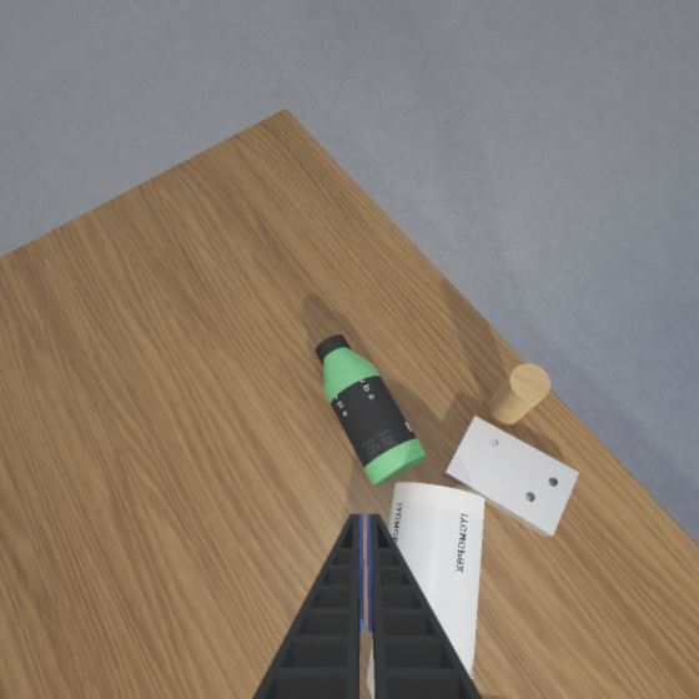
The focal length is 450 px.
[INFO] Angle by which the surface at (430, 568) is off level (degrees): 8°
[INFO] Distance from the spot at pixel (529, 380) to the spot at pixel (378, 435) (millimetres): 122 mm
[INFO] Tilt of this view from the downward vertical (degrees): 24°
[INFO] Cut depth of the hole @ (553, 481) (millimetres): 15 mm
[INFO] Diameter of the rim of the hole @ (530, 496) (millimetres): 8 mm
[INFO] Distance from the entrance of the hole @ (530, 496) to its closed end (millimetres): 14 mm
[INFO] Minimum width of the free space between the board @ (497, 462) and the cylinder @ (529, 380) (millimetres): 10 mm
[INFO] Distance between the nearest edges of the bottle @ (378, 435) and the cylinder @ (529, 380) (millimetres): 72 mm
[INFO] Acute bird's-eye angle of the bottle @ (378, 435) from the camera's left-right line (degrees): 62°
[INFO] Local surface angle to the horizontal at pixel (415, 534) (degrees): 29°
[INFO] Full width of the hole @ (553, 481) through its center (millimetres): 8 mm
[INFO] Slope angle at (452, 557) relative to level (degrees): 17°
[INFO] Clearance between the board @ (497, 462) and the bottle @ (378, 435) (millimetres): 19 mm
